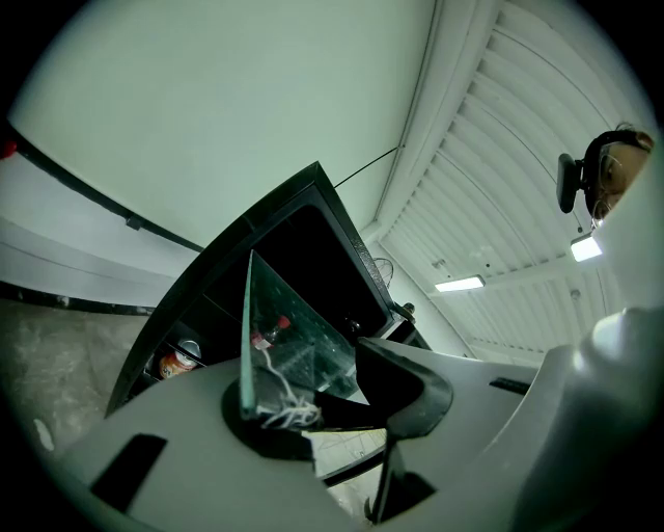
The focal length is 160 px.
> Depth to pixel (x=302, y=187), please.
~17.1 centimeters
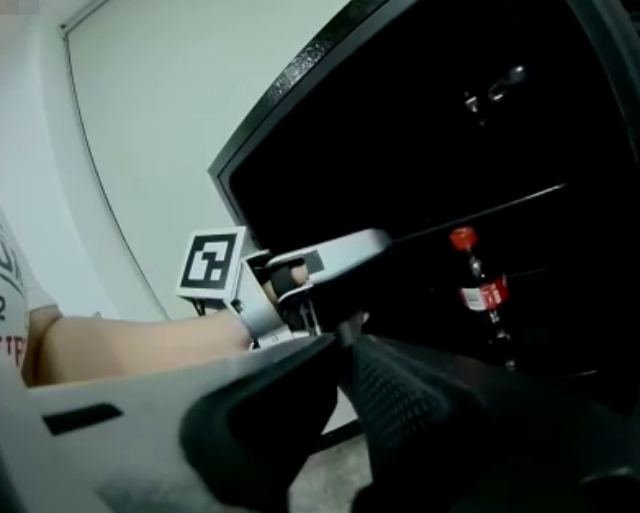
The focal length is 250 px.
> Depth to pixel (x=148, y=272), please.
~97.0 centimeters
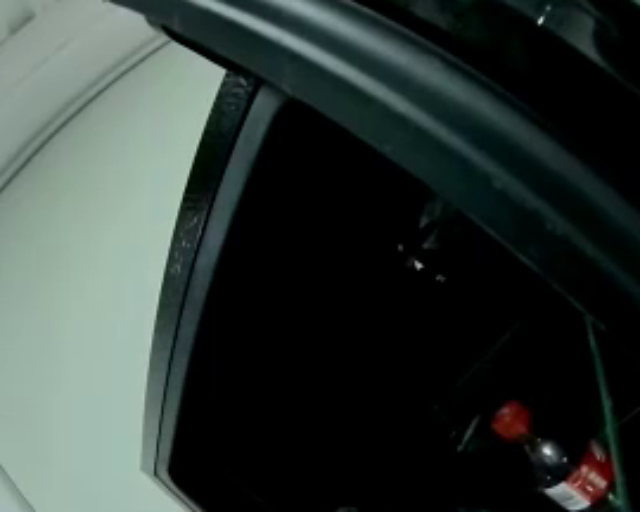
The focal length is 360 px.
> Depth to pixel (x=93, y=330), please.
~101.3 centimeters
